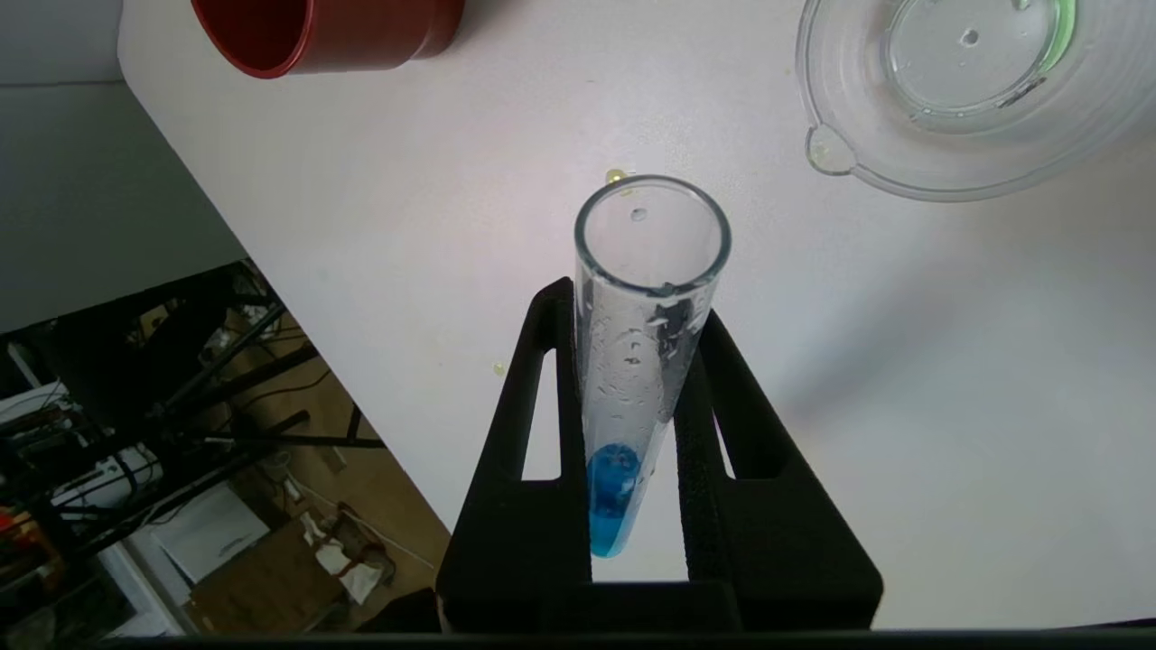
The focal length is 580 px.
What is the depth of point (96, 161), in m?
0.536
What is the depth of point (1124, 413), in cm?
20.0
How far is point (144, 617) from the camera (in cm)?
220.0
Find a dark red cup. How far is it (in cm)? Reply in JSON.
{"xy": [278, 37], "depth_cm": 25.6}
